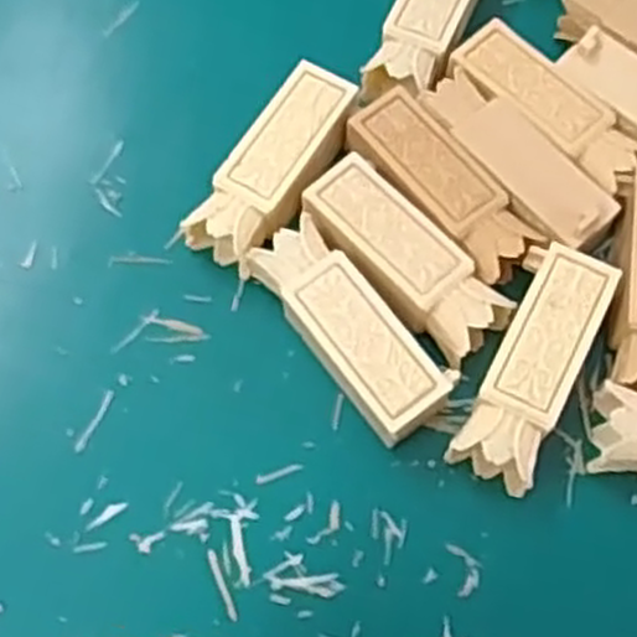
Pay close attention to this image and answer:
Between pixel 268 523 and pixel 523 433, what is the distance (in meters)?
0.067

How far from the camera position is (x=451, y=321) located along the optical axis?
0.817 feet

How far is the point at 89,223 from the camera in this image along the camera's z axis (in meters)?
0.278

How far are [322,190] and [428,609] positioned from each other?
109 mm

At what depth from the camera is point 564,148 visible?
265mm

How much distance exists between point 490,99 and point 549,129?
0.73 inches

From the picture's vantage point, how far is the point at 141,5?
30.5cm

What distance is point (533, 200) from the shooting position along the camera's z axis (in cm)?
25.9

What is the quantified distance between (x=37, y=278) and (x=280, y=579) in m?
0.106

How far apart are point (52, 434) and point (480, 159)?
13.5 centimetres

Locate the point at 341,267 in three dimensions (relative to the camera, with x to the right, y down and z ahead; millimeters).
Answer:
(6, -14, 254)

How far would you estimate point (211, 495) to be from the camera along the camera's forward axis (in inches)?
9.90

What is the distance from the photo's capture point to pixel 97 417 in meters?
0.258

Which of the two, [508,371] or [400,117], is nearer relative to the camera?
[508,371]

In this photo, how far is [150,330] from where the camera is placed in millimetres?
267

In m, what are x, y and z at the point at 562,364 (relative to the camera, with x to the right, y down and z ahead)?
(0.060, 0.011, 0.242)

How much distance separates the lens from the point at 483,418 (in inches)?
9.46

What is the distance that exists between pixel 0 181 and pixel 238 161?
0.075 meters

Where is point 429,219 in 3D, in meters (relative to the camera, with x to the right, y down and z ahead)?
(0.029, -0.026, 0.257)

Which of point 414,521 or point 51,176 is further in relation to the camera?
point 51,176
